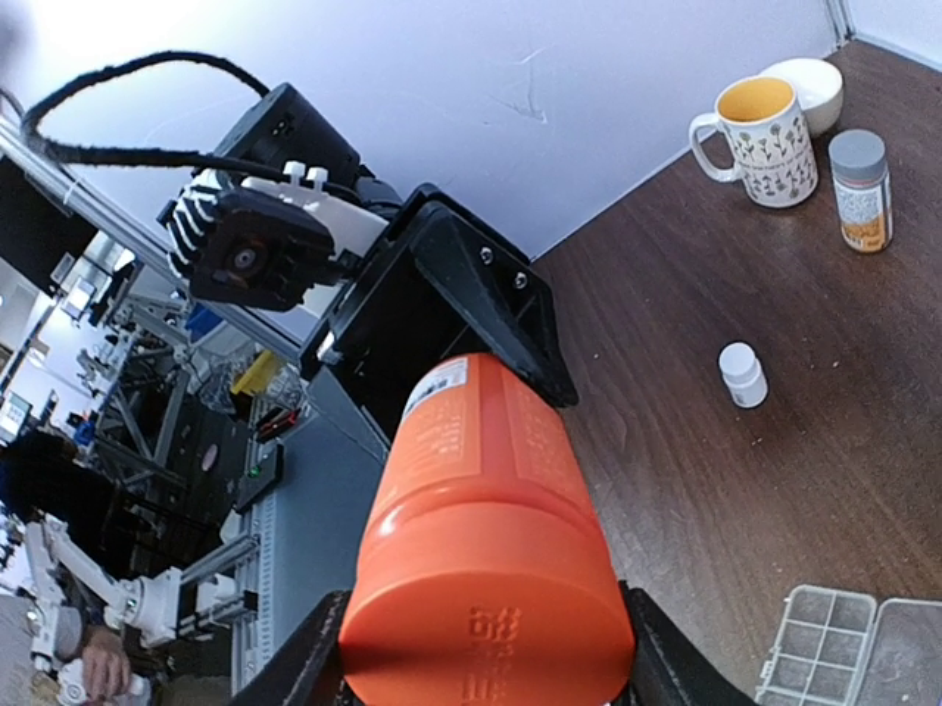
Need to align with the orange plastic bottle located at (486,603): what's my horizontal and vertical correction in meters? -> left: 0.000 meters, up: 0.026 meters
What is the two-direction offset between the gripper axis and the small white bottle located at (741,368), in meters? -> right: 0.198 meters, down: 0.065 meters
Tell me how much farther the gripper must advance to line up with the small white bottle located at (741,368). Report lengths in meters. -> 0.249 meters
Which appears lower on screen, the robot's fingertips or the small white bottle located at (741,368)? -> the robot's fingertips
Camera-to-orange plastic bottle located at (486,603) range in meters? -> 0.067 meters
